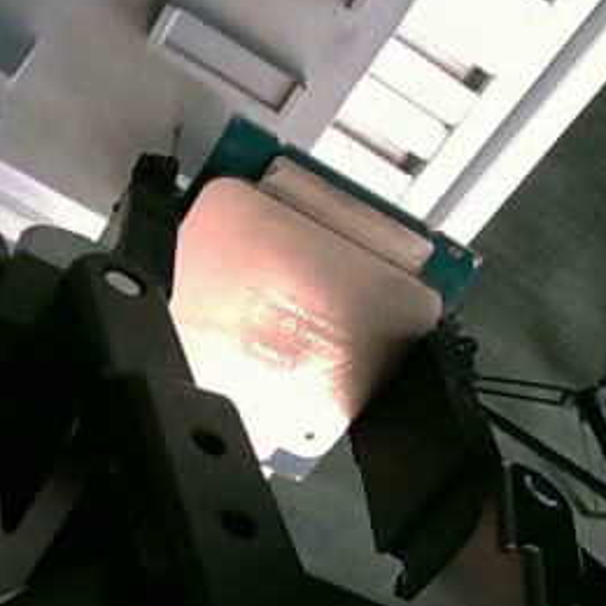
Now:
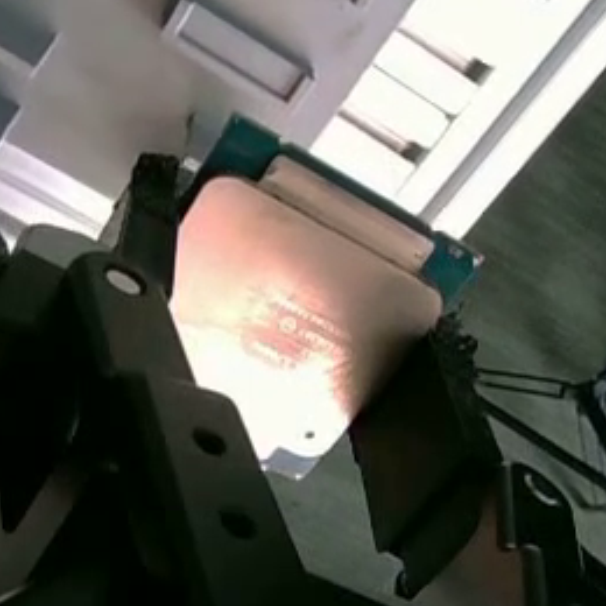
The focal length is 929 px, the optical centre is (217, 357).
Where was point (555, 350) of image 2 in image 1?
[557, 357]
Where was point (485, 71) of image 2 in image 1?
[486, 79]
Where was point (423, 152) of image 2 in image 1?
[420, 163]
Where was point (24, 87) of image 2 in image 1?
[1, 97]
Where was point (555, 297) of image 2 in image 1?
[556, 302]
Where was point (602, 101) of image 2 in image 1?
[604, 104]
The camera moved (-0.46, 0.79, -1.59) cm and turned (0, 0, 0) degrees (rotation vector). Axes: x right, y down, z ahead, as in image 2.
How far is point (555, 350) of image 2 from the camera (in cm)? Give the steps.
Same point in image 1: (557, 357)
Lens distortion: small
With the camera's turn undone = (557, 357) rotated by (0, 0, 0) degrees = (557, 357)
Parallax in y = 357 - 350 = 7 px, too small to triangulate
Depth: about 143.9 cm
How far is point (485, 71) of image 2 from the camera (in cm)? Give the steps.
Same point in image 1: (486, 79)
Lens distortion: small
With the camera's turn undone = (486, 79) rotated by (0, 0, 0) degrees = (486, 79)
Parallax in y = 79 - 71 = 8 px, too small to triangulate
Depth: about 36.3 cm
